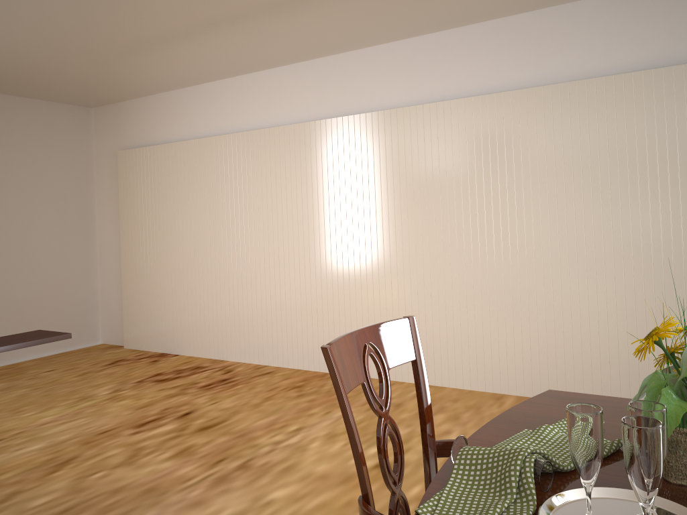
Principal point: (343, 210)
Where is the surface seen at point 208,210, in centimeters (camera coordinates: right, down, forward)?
(-119, 0, 522)

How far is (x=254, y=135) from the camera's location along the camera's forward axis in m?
4.94

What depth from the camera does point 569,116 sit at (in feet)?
11.8

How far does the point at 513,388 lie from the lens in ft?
12.5

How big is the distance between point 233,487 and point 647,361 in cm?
238

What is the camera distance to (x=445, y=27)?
13.2ft

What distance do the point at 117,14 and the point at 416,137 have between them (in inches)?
81.3

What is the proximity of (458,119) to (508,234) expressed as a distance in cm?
84

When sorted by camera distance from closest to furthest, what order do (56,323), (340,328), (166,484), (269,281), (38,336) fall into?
(38,336) < (166,484) < (340,328) < (269,281) < (56,323)

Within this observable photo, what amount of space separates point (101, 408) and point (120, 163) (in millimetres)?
2710

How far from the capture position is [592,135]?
3.54 meters

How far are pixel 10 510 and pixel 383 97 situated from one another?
3.28 metres

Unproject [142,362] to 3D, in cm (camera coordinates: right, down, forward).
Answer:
(-176, 133, 518)

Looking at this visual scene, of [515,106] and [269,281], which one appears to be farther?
[269,281]

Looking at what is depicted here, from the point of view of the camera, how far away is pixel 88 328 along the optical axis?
19.8 feet

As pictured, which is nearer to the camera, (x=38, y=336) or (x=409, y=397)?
(x=38, y=336)

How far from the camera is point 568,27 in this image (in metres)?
3.67

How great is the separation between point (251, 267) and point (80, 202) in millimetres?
2257

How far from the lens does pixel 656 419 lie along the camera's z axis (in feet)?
2.25

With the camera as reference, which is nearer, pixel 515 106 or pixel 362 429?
pixel 362 429

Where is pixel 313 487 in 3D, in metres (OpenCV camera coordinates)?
(-0.13, 1.21, 2.59)

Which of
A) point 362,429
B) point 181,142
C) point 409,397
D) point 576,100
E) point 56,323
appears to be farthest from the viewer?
point 56,323

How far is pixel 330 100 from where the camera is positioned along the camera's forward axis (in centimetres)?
462
